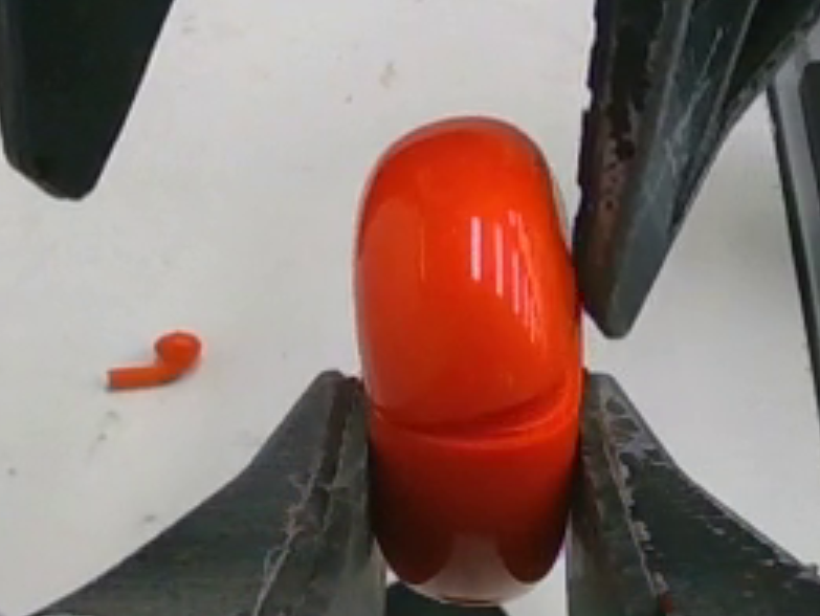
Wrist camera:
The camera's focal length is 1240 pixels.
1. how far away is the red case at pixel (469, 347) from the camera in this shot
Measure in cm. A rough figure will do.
approx. 11 centimeters
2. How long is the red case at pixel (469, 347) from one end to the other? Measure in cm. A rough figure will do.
approx. 5 centimeters
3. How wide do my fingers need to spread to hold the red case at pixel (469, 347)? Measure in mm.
approx. 21 millimeters
